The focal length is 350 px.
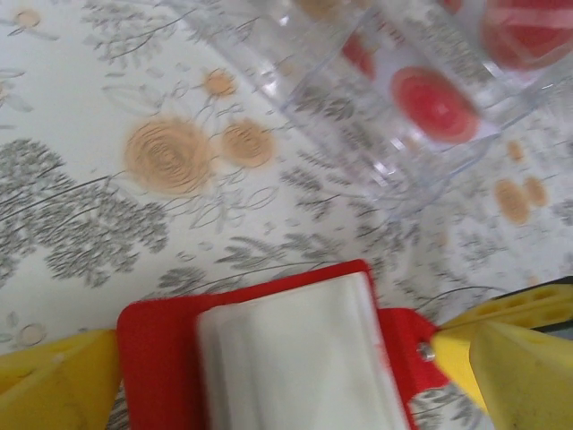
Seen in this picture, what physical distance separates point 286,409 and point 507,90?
0.204 meters

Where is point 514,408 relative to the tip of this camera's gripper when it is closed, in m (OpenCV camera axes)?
(0.048, 0.008, -0.018)

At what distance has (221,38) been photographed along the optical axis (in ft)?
0.666

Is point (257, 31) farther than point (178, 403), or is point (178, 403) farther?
point (257, 31)

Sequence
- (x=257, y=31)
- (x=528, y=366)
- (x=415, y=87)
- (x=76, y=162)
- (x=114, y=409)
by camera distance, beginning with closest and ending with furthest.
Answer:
(x=528, y=366) < (x=114, y=409) < (x=76, y=162) < (x=415, y=87) < (x=257, y=31)

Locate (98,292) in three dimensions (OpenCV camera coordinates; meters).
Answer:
(-0.076, 0.031, 0.138)

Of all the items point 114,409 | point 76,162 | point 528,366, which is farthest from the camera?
point 76,162

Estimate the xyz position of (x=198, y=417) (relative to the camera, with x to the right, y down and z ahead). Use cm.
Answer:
(-3.5, 7.8, 13.4)

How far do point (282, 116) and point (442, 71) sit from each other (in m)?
0.089

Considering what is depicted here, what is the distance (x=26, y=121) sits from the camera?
0.146 metres

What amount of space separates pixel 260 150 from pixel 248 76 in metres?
0.048

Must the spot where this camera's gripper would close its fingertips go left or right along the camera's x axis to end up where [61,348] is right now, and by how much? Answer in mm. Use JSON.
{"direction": "left", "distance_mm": 55}

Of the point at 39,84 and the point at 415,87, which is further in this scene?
the point at 415,87

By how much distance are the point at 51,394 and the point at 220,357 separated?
75mm

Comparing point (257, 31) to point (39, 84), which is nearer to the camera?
point (39, 84)

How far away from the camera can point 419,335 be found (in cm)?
18.1

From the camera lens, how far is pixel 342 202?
0.204 meters

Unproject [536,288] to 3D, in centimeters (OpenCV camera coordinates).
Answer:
(11.4, 3.3, 16.0)

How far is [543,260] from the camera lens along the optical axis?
0.272 meters

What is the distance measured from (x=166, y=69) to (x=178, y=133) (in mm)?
37

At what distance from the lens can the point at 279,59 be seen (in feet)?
0.713

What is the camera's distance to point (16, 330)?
124mm

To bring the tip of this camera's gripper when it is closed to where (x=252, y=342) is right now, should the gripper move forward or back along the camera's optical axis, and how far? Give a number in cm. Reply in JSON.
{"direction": "forward", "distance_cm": 5.3}

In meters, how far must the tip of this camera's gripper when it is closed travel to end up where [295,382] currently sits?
0.069

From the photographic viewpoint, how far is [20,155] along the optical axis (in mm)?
141

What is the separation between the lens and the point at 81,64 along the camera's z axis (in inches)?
6.43

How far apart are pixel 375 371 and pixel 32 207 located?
168 millimetres
